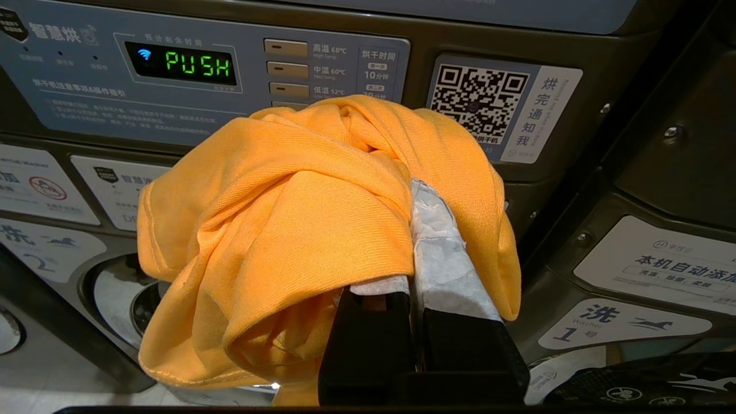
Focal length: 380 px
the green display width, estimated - 0.021 metres
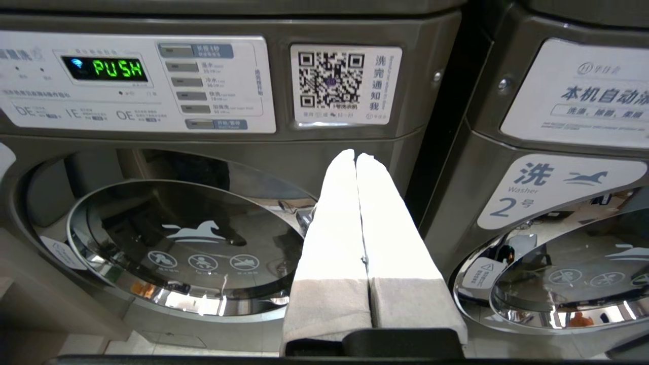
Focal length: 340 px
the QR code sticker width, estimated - 0.058 metres
